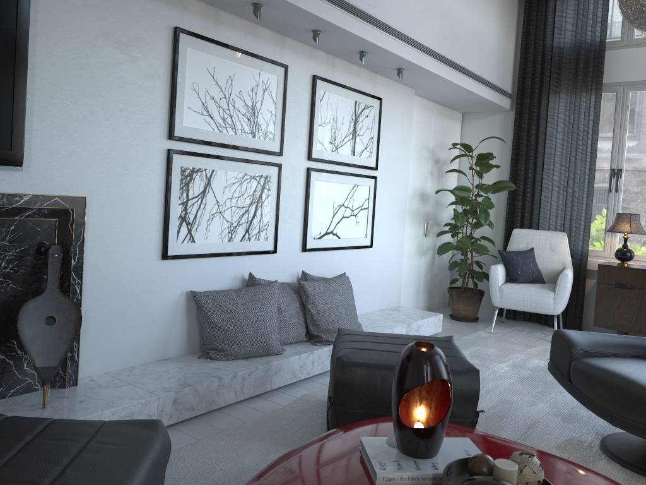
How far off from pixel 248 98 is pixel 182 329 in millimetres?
1250

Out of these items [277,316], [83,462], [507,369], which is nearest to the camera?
[83,462]

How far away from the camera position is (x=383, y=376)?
2.09 metres

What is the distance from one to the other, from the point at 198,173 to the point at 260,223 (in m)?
0.52

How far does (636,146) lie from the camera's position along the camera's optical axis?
15.0 feet

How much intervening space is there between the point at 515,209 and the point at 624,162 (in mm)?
931

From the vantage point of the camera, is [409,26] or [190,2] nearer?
[190,2]

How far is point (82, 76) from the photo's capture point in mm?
2266

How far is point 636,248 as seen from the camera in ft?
14.9

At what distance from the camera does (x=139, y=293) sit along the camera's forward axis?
256cm

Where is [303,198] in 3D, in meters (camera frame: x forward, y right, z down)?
(3.44, -0.12, -0.13)

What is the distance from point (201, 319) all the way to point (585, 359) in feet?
5.78

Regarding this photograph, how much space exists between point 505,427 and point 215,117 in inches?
78.9

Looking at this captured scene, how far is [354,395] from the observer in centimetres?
209

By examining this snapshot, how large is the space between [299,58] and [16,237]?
1901 millimetres

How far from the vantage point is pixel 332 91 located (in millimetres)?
3567

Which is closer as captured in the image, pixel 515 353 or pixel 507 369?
pixel 507 369

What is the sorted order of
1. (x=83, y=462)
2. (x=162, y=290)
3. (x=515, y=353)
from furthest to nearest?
(x=515, y=353) → (x=162, y=290) → (x=83, y=462)

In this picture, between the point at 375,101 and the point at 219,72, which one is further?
the point at 375,101

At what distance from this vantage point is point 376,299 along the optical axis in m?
4.23

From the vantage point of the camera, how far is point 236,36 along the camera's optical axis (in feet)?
9.55

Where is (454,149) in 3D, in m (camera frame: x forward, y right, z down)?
(5.37, 1.26, -0.67)

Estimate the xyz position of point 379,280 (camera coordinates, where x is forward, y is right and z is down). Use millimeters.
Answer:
(4235, 428, 454)
